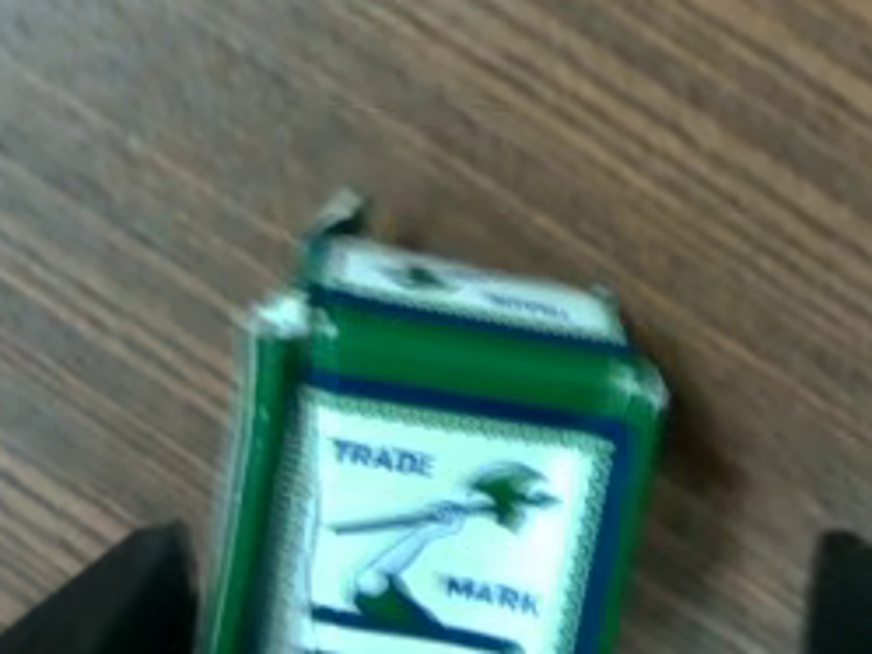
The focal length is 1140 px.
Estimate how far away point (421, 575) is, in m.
0.09
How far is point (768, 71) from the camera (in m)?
0.11
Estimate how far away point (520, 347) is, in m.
0.09
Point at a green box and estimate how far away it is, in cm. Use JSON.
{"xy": [450, 431], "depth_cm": 8.5}
